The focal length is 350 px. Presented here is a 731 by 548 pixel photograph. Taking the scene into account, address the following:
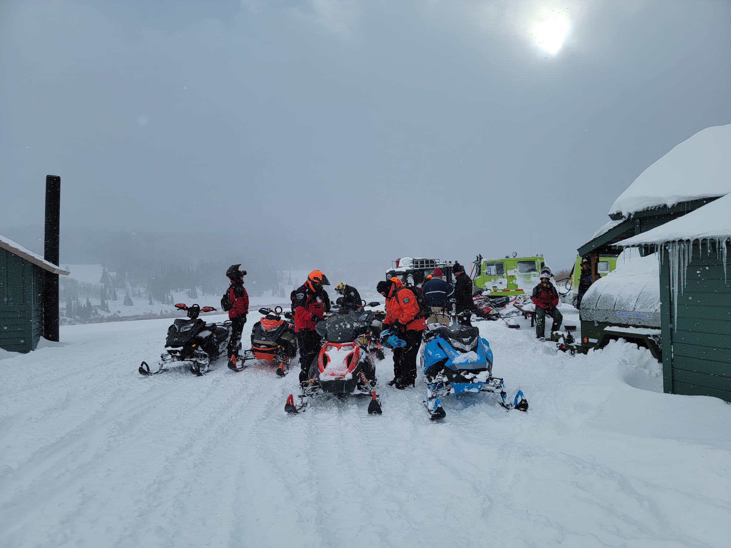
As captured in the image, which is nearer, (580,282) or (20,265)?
(20,265)

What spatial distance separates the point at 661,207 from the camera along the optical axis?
5.65 meters

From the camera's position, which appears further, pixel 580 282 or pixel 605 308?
pixel 580 282

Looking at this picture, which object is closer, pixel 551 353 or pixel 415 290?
pixel 415 290

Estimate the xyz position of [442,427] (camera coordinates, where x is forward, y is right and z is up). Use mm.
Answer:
(3875, 847, -1704)

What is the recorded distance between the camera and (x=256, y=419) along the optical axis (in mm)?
4234

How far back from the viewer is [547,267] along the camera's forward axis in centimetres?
954

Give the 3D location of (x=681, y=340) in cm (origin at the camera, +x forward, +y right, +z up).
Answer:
(448, 404, -85)

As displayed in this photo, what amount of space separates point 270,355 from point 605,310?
647 cm

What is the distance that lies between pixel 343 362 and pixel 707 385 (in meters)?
4.44

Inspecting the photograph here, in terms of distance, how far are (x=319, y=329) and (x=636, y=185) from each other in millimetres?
6080

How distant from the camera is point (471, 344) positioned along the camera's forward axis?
4570 mm

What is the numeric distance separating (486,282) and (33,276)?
49.6 ft

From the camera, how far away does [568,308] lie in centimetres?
1372

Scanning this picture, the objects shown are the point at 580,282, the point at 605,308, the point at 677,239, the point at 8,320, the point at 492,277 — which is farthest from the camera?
the point at 492,277

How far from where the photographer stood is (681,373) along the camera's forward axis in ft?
14.7

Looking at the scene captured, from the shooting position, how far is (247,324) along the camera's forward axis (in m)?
15.4

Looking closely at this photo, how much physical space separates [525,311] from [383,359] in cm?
547

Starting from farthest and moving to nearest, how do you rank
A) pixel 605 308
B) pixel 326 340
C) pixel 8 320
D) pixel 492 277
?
pixel 492 277 → pixel 8 320 → pixel 605 308 → pixel 326 340

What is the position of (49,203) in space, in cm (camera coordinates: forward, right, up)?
(1111, -1003, 223)

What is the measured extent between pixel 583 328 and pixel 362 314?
4.47 metres

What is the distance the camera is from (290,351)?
23.3ft

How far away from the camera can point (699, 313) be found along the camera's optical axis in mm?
4301
